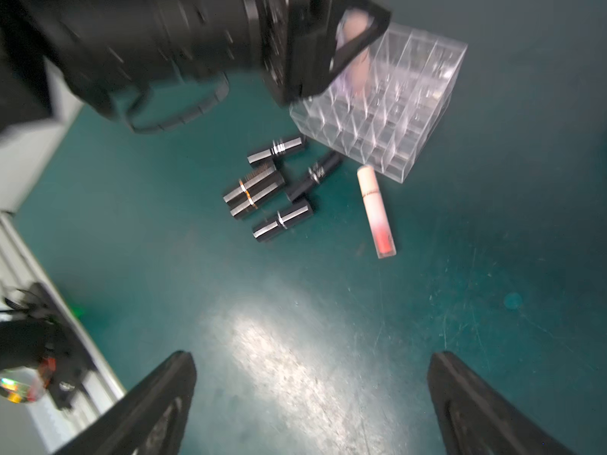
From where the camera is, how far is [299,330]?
28.5 centimetres

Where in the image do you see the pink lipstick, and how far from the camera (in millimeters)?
(375,209), 267 millimeters

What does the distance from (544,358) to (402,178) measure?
0.19 m

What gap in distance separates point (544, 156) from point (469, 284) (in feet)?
0.45

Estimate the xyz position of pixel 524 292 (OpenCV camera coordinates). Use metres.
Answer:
(0.196, 0.054, 0.226)

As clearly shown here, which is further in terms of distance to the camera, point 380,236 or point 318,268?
point 318,268

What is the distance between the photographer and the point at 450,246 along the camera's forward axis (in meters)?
0.25

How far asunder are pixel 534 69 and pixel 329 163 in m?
0.23

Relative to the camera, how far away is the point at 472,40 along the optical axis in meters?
0.28

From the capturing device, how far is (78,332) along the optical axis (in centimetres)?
38.5

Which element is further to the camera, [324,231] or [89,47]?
[324,231]

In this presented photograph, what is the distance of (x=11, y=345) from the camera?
1.076 feet

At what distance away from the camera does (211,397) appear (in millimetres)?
302

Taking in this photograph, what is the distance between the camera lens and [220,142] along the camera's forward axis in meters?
0.38

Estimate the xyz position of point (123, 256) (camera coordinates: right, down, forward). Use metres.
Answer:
(-0.273, 0.041, 0.393)

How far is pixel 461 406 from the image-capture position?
0.07 metres

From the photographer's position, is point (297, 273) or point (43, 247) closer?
point (297, 273)

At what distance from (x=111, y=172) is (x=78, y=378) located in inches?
11.60
